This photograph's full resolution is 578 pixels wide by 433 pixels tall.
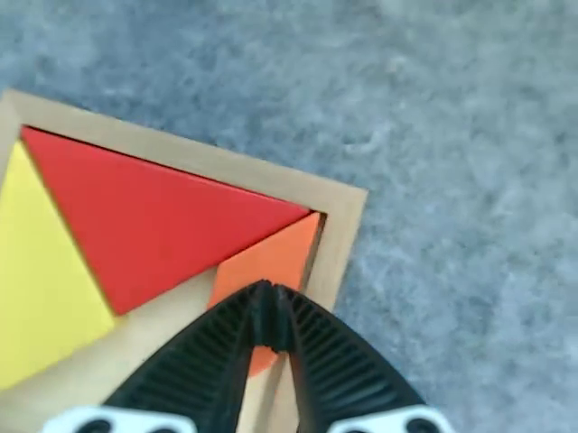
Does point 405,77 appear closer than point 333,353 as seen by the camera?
No

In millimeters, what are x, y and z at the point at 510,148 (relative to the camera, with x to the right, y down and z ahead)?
(63, -21, 123)

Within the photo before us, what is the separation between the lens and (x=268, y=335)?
112 mm

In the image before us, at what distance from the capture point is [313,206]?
0.12m

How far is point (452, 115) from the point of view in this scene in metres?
0.12

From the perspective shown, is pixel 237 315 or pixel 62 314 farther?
pixel 62 314

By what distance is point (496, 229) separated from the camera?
0.12 m

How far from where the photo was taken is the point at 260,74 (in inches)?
5.05

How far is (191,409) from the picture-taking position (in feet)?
0.26

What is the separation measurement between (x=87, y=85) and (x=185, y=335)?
0.09m

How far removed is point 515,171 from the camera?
0.402 feet

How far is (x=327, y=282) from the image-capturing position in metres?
0.12

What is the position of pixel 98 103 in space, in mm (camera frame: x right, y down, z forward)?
(-65, -37, 133)

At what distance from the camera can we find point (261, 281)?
117 mm

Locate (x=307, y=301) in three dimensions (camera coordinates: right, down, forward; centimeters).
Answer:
(0.2, 2.3, 10.9)

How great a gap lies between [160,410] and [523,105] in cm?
12.5

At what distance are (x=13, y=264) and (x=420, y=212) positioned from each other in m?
0.13

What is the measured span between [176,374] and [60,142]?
3.29 inches

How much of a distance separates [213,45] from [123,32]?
0.03m

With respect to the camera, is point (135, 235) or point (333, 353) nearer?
point (333, 353)

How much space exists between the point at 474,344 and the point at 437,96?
76 mm
